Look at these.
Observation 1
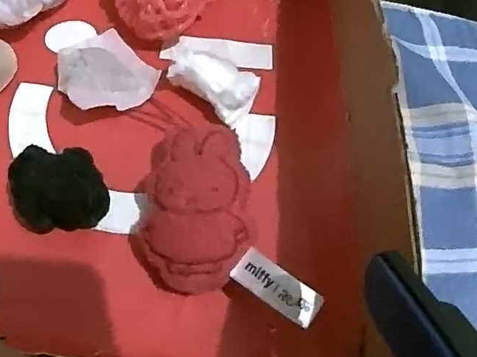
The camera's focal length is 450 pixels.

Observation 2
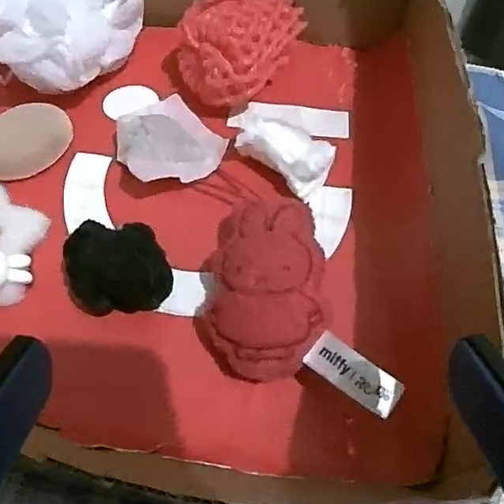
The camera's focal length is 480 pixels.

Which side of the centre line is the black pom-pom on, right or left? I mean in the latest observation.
left

